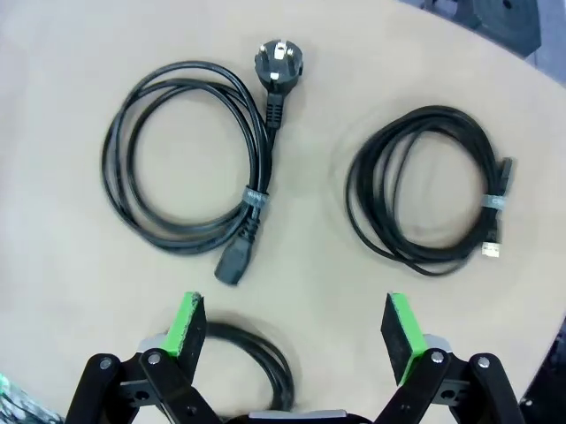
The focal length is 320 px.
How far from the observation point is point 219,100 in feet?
0.83

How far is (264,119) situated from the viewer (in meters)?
0.25

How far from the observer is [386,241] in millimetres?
251

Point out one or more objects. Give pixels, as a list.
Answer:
- band (255, 199)

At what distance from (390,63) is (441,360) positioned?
23.8 centimetres

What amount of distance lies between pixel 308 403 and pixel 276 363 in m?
0.07

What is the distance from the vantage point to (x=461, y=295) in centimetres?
26.3

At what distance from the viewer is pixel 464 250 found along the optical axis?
243 millimetres

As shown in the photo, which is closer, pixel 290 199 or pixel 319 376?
pixel 290 199

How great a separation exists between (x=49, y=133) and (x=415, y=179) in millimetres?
364

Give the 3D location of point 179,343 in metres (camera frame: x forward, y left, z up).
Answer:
(0.103, 0.037, -0.043)

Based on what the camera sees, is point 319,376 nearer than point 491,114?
No

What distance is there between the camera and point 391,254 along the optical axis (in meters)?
0.25

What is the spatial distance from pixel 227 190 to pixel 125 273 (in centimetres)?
13.3

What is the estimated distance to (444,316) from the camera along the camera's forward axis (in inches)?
10.51

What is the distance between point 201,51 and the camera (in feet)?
0.81

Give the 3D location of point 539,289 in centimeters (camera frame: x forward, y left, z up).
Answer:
(25.7, -27.2, -7.4)
